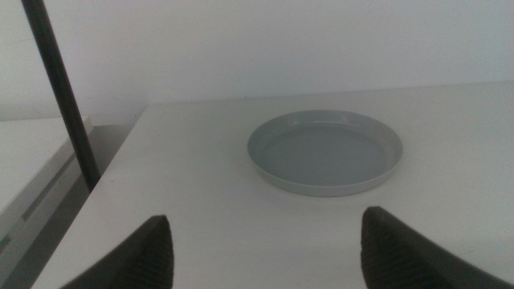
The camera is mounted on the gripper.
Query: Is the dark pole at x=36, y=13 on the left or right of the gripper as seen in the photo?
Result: left
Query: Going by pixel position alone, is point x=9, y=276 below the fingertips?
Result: yes
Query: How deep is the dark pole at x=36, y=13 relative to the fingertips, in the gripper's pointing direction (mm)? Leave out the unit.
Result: 276
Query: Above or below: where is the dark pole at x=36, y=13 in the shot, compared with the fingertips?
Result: above
